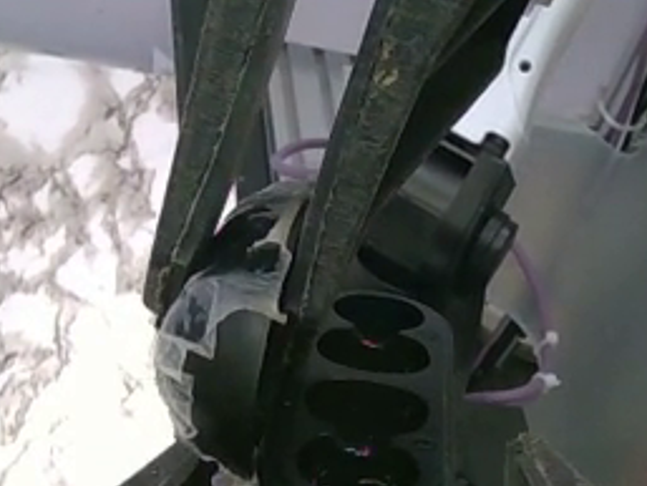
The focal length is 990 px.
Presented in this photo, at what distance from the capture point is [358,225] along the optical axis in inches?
5.08

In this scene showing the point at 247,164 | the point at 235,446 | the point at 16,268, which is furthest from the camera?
the point at 247,164

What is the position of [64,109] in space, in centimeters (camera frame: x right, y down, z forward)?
(-16.6, -8.5, 66.2)

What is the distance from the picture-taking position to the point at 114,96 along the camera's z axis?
68.7 centimetres

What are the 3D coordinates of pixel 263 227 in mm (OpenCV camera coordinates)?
(-8, -2, 132)

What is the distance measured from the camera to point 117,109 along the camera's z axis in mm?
677

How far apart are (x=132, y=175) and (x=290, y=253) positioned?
20.34 inches

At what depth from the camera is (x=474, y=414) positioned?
0.54 meters

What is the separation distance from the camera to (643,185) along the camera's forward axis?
2.557 ft

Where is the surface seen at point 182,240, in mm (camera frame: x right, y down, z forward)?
(-18, 0, 127)

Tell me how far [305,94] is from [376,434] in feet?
2.11

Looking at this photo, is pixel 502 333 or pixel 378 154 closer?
pixel 378 154

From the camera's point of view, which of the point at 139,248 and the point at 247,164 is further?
the point at 247,164

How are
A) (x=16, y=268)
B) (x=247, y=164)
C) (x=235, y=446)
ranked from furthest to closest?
(x=247, y=164)
(x=16, y=268)
(x=235, y=446)

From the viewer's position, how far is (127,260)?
56.9cm

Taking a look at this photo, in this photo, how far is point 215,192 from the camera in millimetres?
128

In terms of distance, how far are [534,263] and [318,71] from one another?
0.23m

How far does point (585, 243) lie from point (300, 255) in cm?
59.9

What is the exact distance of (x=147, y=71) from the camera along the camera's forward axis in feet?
2.37

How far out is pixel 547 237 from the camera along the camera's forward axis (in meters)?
0.69

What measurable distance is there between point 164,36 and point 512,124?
378 mm

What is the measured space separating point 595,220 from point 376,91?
2.056ft

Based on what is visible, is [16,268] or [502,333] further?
[502,333]
